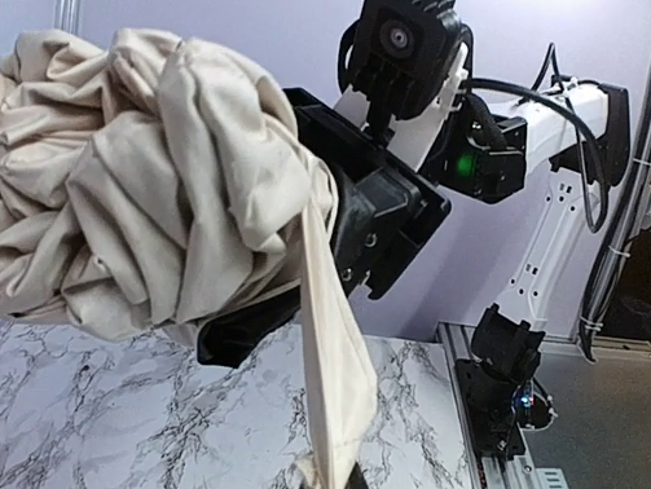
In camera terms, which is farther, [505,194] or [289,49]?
[289,49]

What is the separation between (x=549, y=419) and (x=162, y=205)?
2.008 ft

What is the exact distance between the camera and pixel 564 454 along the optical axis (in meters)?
0.466

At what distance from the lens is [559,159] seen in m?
0.448

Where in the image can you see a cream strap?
(335,358)

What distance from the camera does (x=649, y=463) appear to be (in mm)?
439

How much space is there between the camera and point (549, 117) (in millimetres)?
333

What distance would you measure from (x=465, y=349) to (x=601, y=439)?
0.901 ft

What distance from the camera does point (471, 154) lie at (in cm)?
27.4

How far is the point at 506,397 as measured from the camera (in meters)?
0.515

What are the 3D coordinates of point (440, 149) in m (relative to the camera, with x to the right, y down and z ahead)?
(0.074, -0.061, 0.270)

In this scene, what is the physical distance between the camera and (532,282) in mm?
478

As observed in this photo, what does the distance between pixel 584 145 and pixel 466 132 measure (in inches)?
8.59

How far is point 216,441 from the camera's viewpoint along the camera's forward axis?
1.483 ft

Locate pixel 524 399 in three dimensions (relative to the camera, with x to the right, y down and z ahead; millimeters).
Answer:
(275, 213, 536)

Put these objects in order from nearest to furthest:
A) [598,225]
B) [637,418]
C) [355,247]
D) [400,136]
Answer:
1. [355,247]
2. [400,136]
3. [598,225]
4. [637,418]

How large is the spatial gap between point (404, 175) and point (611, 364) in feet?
2.381

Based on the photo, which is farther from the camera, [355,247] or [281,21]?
[281,21]
